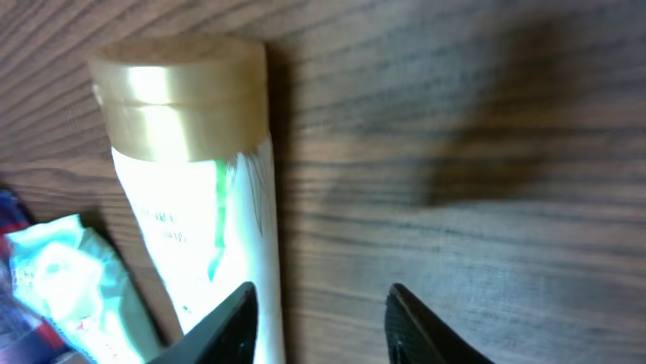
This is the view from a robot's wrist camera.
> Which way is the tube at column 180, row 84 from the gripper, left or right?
Left
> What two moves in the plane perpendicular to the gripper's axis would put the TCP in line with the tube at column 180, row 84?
3.4 cm left / 5.9 cm up
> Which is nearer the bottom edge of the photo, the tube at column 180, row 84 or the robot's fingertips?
The robot's fingertips
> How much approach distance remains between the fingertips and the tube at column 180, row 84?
1.1 cm
